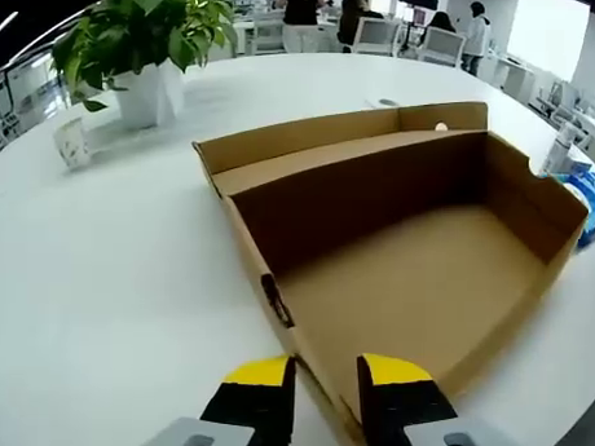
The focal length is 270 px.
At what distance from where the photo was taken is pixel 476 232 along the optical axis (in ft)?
0.806

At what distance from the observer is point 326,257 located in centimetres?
23.0

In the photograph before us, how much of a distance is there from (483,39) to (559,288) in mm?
3725

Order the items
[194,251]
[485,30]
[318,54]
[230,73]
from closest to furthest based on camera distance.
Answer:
1. [194,251]
2. [230,73]
3. [318,54]
4. [485,30]

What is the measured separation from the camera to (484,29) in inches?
83.94

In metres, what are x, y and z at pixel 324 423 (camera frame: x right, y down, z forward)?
(0.013, 0.128, 0.140)

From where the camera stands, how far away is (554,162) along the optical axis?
30.4cm

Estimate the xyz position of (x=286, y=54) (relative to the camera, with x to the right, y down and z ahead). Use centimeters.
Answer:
(-5.8, -62.5, 88.0)

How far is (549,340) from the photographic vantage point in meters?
0.153

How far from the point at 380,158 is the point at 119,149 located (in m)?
0.455

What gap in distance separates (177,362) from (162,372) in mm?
16

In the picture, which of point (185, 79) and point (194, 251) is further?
point (185, 79)

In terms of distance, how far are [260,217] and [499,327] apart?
204 mm

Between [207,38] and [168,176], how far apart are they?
0.306 meters

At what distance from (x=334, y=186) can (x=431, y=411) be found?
164 millimetres

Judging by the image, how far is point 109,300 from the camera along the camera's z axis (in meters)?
0.205

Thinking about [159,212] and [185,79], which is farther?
[185,79]

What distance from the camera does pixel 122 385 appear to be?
0.498ft

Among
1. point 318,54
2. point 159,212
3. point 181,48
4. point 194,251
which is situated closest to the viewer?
point 194,251

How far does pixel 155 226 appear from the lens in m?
0.269

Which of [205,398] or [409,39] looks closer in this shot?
[205,398]

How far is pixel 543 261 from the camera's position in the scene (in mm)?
209

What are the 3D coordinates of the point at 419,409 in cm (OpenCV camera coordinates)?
(3.5, 5.6, 6.2)
